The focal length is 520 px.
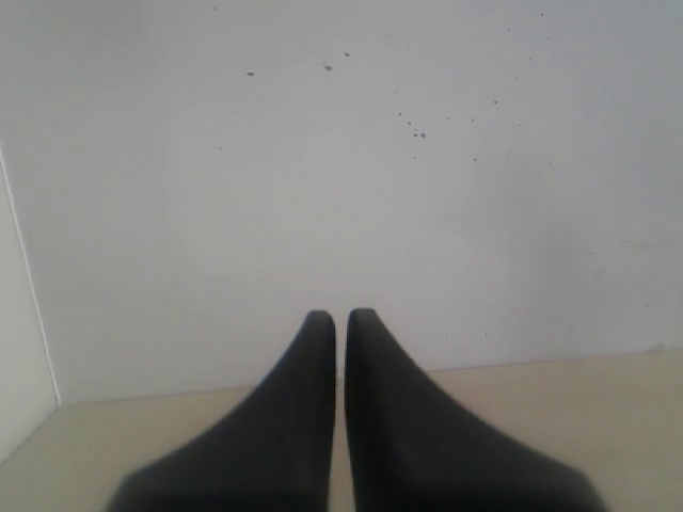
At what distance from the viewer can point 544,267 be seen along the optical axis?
0.659 meters

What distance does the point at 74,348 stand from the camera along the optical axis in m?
0.682

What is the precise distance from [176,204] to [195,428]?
0.270 m

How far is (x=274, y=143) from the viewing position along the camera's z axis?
1.992 feet

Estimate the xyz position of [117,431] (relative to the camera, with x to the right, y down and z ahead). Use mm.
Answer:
(-272, 245, 651)

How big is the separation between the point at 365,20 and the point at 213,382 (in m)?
0.485

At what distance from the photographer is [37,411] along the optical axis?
26.30 inches

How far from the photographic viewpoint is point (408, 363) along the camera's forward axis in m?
0.088

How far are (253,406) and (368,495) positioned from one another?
2.0 centimetres

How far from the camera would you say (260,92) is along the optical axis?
23.31 inches

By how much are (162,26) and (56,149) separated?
18.9 centimetres

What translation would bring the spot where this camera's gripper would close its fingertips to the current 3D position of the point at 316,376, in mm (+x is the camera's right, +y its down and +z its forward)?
(-5, -9, -35)

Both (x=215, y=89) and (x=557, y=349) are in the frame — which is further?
(x=557, y=349)

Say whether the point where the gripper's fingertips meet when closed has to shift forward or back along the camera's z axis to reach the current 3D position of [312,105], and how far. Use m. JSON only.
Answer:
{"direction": "forward", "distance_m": 0.477}

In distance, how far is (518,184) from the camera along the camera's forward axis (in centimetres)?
62.7

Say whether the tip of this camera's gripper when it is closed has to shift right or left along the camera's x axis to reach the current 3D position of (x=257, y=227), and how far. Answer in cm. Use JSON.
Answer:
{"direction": "left", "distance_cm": 10.1}

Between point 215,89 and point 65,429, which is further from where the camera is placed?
point 65,429

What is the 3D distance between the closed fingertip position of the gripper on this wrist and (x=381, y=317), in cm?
55.8

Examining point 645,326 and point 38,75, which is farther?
point 645,326

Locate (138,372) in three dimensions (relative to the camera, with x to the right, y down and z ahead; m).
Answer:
(-0.264, 0.184, 0.692)

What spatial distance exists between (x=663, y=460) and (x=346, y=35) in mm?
525

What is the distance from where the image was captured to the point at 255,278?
2.143ft

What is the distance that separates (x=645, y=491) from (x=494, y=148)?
0.366 m

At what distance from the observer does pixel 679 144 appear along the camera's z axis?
2.023ft

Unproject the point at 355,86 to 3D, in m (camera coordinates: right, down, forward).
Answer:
(0.018, -0.163, 0.592)
